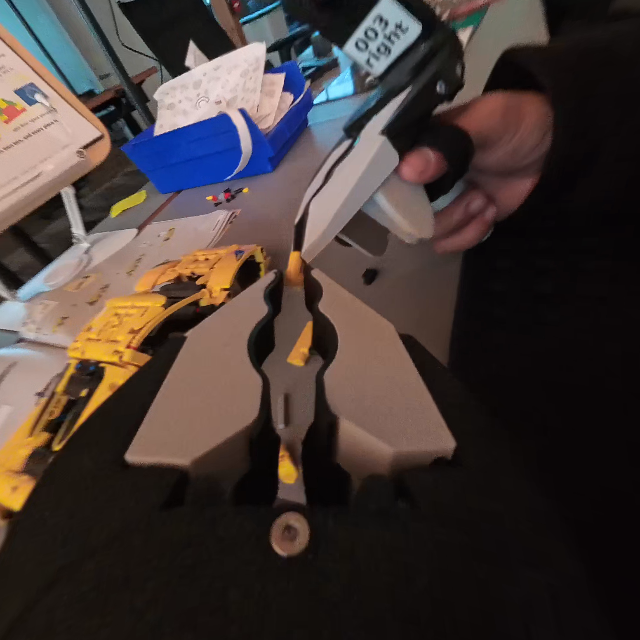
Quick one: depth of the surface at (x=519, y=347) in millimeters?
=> 188 mm
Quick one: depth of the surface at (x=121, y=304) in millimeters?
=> 254 mm
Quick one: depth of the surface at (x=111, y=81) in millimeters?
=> 3622 mm
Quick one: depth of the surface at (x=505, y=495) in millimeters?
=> 63 mm
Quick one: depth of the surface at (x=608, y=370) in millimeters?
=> 168 mm
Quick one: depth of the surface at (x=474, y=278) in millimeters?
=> 233 mm
